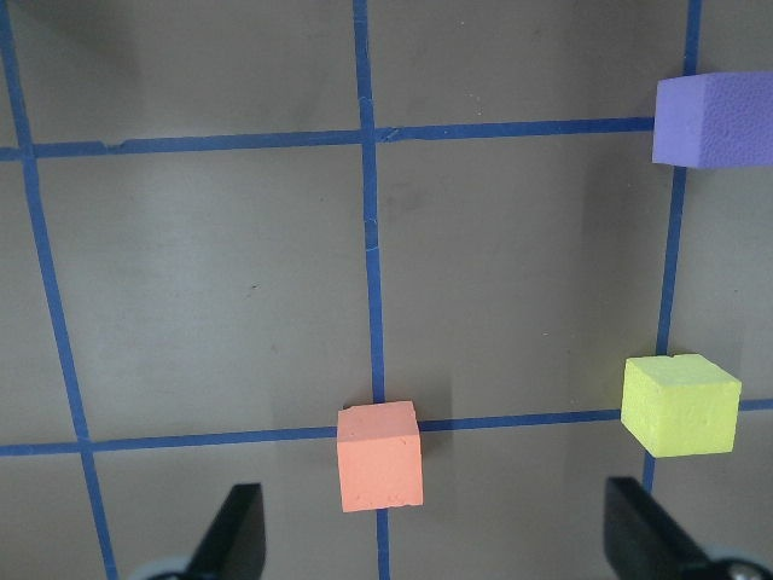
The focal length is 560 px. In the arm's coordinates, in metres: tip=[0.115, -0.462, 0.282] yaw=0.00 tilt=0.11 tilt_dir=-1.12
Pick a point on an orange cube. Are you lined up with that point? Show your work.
Orange cube: at (379, 447)
Spot straight below the gripper: (387, 289)
Gap right in the image ≈ -0.010 m
Gap up in the image ≈ -0.106 m
Image right, in the arm's axes = (cos(yaw), sin(yaw)) = (cos(0.00), sin(0.00)) = (1.000, 0.000)
Image up, in the arm's axes = (-sin(yaw), cos(yaw)) = (0.000, 1.000)
Move = gap right × image right + gap up × image up = -0.010 × (1.000, 0.000) + (-0.106) × (0.000, 1.000) = (-0.010, -0.106) m
Target = tip + move = (0.115, -0.462) + (-0.010, -0.106) = (0.105, -0.568) m
Distance to move = √((-0.010)² + (-0.106)²) = 0.106 m
Lined up (within 0.02 m)? 0.106 ≥ 0.02, so no
